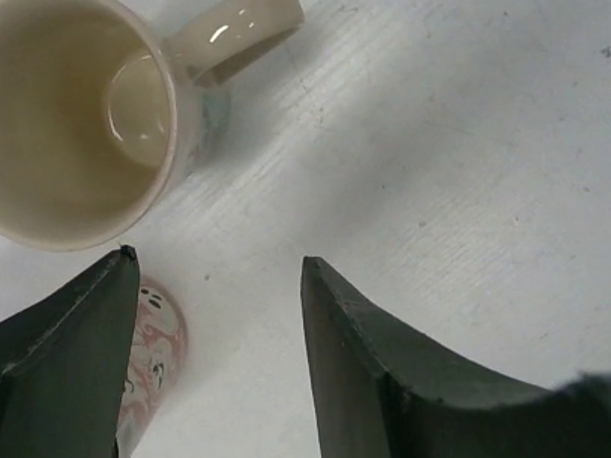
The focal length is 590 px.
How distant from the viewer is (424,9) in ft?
1.001

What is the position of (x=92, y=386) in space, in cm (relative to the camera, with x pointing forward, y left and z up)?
(10.6, 3.9, -2.9)

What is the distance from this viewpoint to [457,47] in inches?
12.13

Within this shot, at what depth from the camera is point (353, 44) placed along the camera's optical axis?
0.311 metres

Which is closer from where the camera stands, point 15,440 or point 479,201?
point 15,440

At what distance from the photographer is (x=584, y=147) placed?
31.5 centimetres

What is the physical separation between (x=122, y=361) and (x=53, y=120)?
0.549 ft

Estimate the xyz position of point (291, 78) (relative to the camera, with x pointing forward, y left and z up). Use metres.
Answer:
(0.316, 0.008, 0.081)

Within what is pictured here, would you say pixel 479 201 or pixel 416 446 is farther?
pixel 479 201

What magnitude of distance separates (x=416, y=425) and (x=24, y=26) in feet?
0.664

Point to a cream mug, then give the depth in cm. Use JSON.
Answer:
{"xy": [51, 110], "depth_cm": 25.8}

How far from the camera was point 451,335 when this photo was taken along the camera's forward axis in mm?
342

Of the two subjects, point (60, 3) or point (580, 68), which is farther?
point (580, 68)

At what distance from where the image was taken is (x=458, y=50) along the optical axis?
0.308m

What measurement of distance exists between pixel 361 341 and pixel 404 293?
25.1 centimetres

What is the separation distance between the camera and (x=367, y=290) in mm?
339

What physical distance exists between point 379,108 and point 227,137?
83 mm

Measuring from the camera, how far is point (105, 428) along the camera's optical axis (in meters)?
0.118
